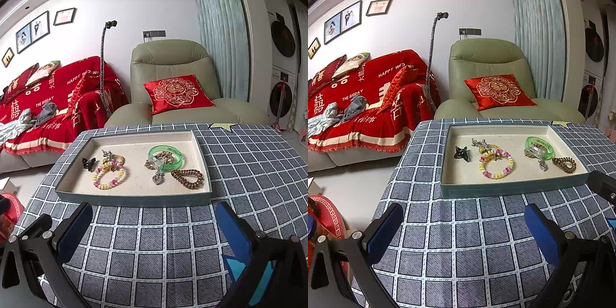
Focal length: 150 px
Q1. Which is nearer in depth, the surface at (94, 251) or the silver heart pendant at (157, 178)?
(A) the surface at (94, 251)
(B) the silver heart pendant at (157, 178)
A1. A

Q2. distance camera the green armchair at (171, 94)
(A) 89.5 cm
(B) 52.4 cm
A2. A

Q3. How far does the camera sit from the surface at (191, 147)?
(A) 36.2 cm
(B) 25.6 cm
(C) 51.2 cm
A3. A

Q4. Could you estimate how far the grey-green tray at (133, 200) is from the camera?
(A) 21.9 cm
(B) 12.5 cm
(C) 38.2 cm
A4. A

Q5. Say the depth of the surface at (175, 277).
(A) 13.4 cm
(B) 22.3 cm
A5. A

